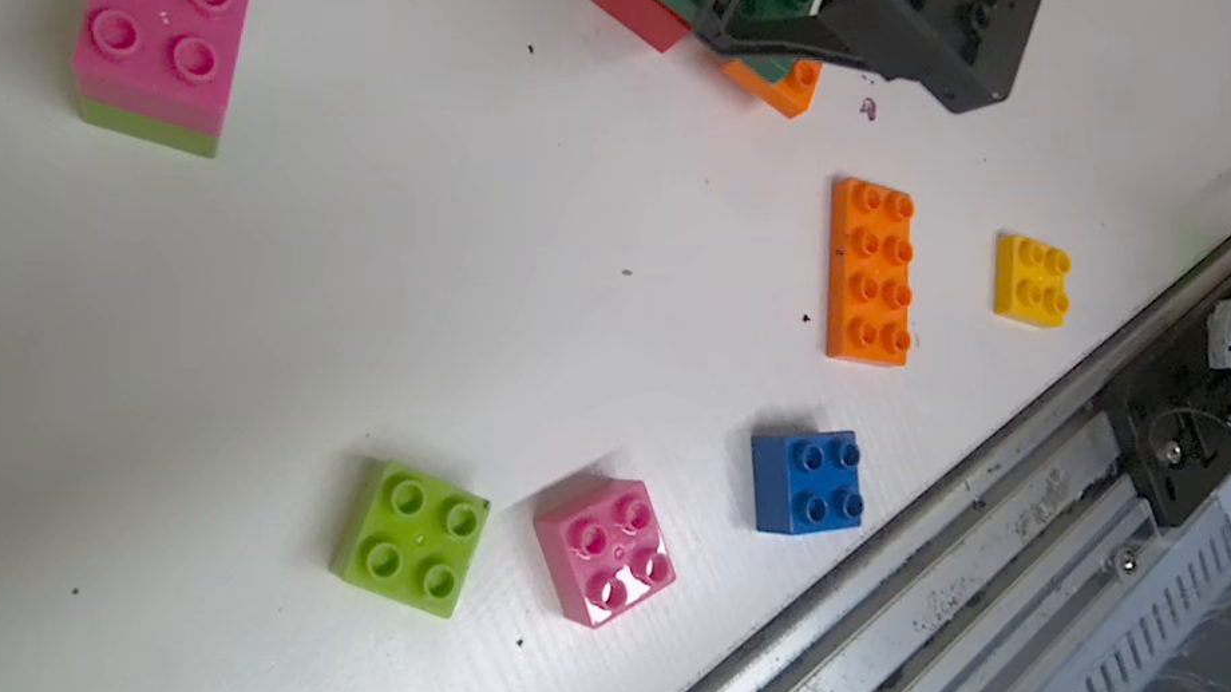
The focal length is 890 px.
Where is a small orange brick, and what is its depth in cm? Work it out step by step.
Pixel: (867, 248)
Edges: (867, 362), (876, 185)
Apparent span = √((876 - 867)² + (362 - 185)²) = 177 px
True span ≈ 6.2 cm
Distance from the camera = focal length × true span / apparent span = 890 × 6.2 / 177 = 31.2 cm
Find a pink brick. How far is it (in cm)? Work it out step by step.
Pixel: (609, 560)
Edges: (585, 497), (626, 609)
Apparent span = √((626 - 585)² + (609 - 497)²) = 119 px
True span ≈ 3.4 cm
Distance from the camera = focal length × true span / apparent span = 890 × 3.4 / 119 = 25.4 cm
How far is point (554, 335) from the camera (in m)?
0.281
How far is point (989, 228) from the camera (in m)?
0.377
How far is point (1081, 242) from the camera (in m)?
0.404
